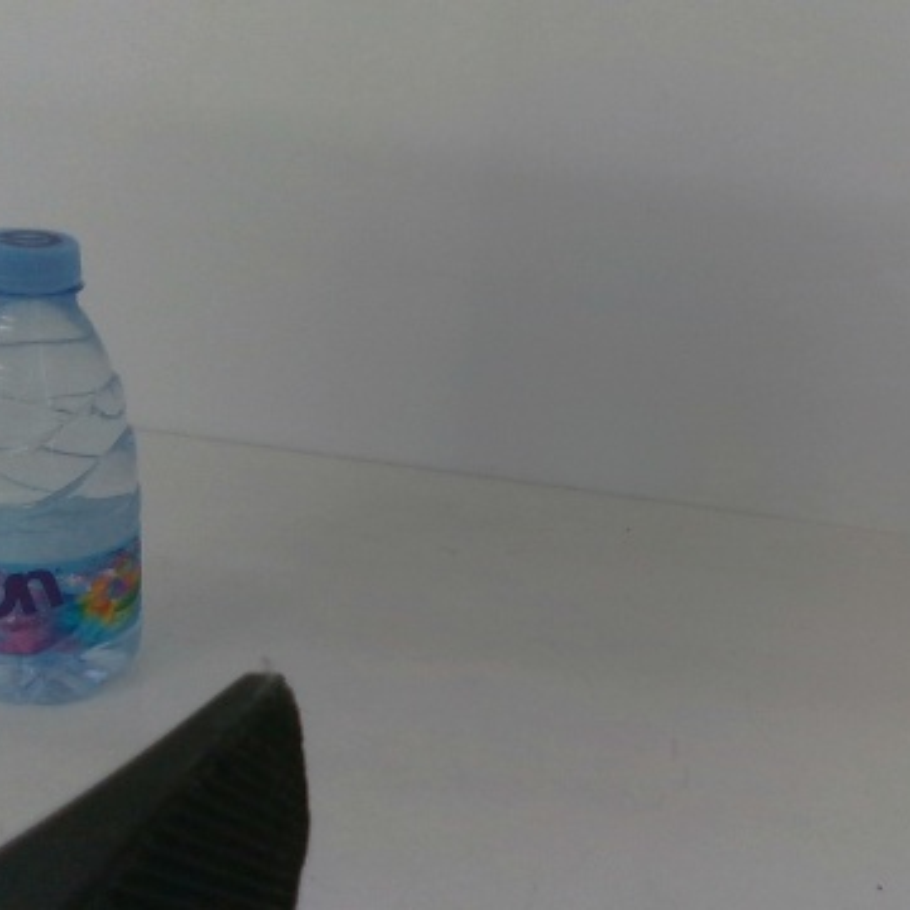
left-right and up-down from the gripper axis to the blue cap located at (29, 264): left 18.7 cm, up 0.4 cm
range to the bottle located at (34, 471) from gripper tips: 32.3 cm
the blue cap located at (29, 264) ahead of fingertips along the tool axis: 26.3 cm
